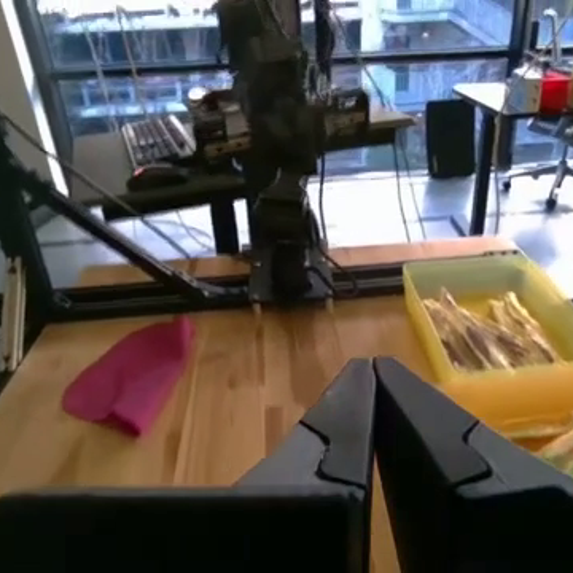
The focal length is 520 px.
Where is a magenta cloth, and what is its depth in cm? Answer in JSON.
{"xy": [120, 390], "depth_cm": 60.2}
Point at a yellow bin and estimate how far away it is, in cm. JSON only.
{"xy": [476, 277], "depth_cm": 74.9}
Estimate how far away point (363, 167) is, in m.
3.971
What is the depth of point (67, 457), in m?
0.521
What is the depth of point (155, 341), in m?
0.684
